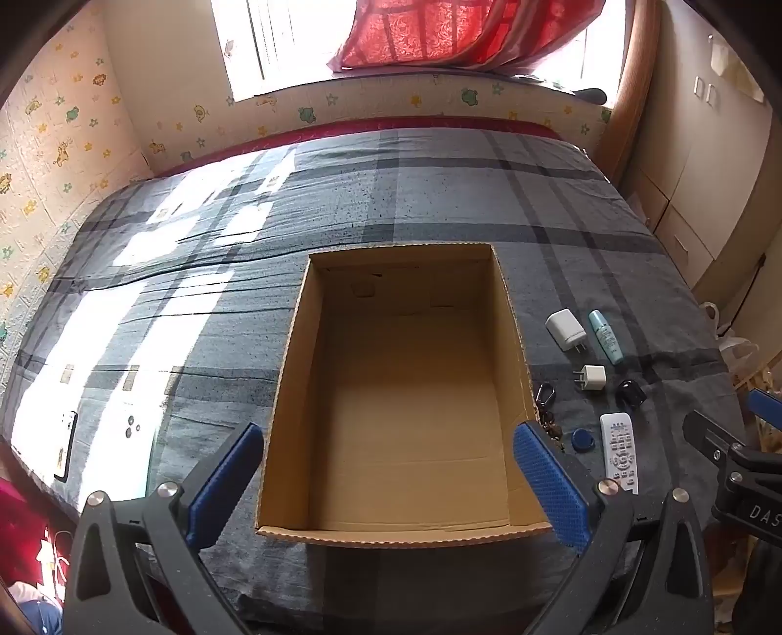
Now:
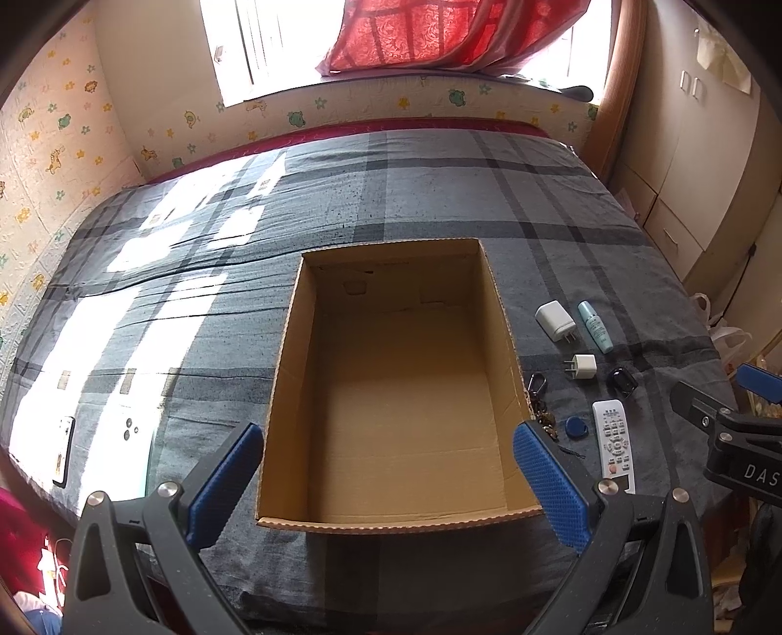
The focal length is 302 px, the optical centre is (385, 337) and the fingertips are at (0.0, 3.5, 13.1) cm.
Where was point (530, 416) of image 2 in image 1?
[535, 423]
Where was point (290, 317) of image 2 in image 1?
[296, 318]
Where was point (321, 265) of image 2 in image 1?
[328, 267]
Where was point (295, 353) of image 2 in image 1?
[300, 355]
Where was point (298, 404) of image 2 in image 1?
[302, 409]
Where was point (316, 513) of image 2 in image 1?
[317, 519]
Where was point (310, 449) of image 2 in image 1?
[313, 454]
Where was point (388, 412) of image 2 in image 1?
[394, 418]
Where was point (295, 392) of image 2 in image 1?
[300, 396]
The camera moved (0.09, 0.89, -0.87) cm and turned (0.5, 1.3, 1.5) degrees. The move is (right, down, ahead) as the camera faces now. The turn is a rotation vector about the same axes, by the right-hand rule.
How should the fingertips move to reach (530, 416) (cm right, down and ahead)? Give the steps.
In image 1: (535, 423)
Lens distortion: too large to triangulate
Depth ≈ 21.4 cm
Right of the camera ≈ 11.5 cm
Down from the camera ≈ 6.2 cm
From the fingertips = (right, down, depth) - fingertips = (11.5, 6.2, 21.4) - (0.0, 3.5, 13.1) = (11.5, 2.7, 8.3) cm
If I closed now, would that point be between the fingertips? no
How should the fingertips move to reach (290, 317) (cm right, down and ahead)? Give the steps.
In image 1: (296, 318)
Lens distortion: small
Without the rotation = (296, 318) rotated by (-0.5, -1.3, -1.5) degrees = (288, 323)
Shift in y = 323 - 317 = 6 px, too small to triangulate
Depth ≈ 30.4 cm
Right of the camera ≈ -9.9 cm
Down from the camera ≈ -2.1 cm
From the fingertips = (right, down, depth) - fingertips = (-9.9, -2.1, 30.4) - (0.0, 3.5, 13.1) = (-9.9, -5.6, 17.3) cm
If I closed now, would that point be between the fingertips? no
